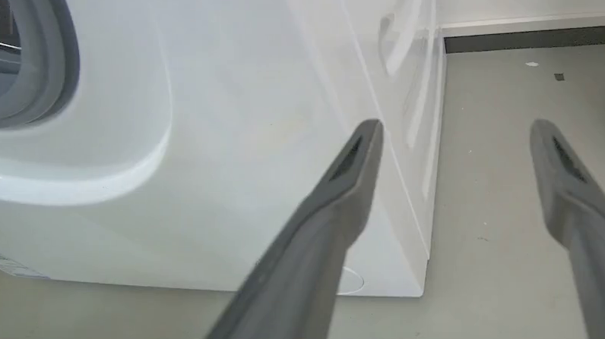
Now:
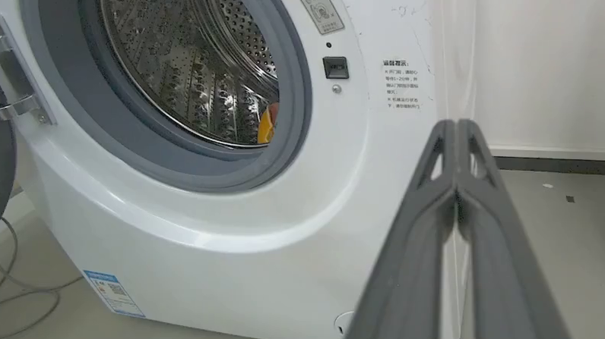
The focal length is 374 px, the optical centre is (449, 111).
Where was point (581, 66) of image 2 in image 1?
out of view
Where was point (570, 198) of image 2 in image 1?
[559, 76]
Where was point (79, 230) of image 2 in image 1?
out of view
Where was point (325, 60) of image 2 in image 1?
out of view
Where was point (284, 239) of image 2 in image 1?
[130, 180]
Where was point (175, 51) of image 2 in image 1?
out of view
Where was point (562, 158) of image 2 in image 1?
[547, 27]
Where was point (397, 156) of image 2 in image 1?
[213, 18]
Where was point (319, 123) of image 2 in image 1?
out of view
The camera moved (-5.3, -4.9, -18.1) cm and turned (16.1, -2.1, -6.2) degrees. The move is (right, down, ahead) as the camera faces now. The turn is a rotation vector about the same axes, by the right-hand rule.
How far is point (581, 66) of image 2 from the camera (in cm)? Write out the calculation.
Match in image 1: out of view, so can't triangulate
Estimated depth ~ 82.5 cm
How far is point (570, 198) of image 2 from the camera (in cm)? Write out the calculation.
Match in image 1: (559, 76)
Lens distortion: small
Corrected for the turn = (559, 76) rotated by (-16.1, 2.1, 6.2) degrees = (574, 195)
Shift in x = 574 - 570 = 4 px, too small to triangulate
Estimated depth ~ 88.5 cm
